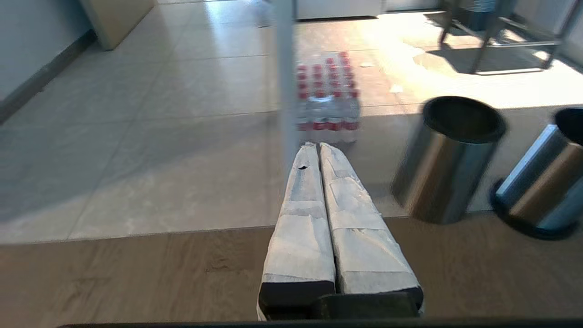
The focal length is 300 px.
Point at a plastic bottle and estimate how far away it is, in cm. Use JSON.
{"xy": [353, 105], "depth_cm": 107.9}
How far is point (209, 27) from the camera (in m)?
2.23
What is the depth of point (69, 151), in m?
1.22
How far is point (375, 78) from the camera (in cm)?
155.9
